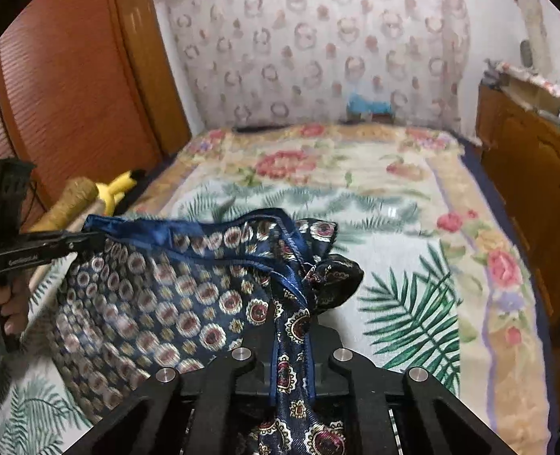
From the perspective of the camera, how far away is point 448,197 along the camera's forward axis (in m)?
0.615

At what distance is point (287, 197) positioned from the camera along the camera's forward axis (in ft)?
2.416

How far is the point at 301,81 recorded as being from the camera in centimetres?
160.5

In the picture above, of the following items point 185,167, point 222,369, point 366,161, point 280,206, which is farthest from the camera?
point 185,167

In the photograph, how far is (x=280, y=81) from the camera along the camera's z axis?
164.6 cm

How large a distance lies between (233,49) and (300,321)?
81.58 inches

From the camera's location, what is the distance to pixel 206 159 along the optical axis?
1.147m

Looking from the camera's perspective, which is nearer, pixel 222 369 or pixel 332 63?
pixel 222 369

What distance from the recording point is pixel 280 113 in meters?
1.827

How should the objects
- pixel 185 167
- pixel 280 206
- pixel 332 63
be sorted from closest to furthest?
pixel 280 206 → pixel 185 167 → pixel 332 63

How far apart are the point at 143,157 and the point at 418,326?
53.65 inches

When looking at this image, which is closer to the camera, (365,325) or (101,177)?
(365,325)

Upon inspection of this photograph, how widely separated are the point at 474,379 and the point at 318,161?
0.843 m

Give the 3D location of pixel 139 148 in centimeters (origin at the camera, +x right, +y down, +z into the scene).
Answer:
(-73.6, -42.3, 109.5)

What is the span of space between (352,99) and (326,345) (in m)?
1.868

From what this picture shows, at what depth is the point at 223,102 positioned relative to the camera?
6.170 ft

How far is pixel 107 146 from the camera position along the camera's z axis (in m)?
0.900

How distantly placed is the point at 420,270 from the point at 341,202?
0.516 meters

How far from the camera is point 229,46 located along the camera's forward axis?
1.521 metres

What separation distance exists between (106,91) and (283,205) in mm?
1034

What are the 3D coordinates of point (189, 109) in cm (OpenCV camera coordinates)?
(-83.4, -109.3, 198.7)

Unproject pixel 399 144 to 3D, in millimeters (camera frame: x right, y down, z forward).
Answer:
(502, -359, 917)
